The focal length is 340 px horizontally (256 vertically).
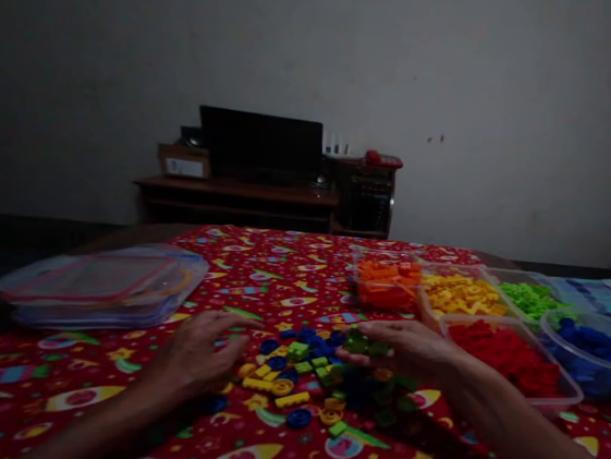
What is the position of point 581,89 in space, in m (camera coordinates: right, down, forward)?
(1.344, -0.928, 1.621)

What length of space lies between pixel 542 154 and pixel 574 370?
194.5 centimetres

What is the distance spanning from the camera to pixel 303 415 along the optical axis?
0.980 ft

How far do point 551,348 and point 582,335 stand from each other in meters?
0.061

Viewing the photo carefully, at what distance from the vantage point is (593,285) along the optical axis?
1227 millimetres

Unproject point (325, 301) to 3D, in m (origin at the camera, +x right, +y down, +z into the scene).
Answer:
(0.029, 0.148, 0.542)

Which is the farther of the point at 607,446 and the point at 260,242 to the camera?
the point at 260,242

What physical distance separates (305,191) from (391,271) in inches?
57.18

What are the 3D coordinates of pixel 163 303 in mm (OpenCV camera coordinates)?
(-176, 128, 486)

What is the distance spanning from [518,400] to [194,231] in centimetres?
77.7

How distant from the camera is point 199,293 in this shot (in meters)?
0.555

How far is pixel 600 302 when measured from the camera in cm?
105.0

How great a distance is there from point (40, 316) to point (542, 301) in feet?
2.242

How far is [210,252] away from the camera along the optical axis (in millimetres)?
734

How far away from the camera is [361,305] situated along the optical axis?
52.0cm

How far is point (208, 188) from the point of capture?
1.839m

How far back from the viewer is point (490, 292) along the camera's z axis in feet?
1.658

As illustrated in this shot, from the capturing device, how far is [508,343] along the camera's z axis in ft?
1.126

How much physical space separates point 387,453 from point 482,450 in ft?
0.293
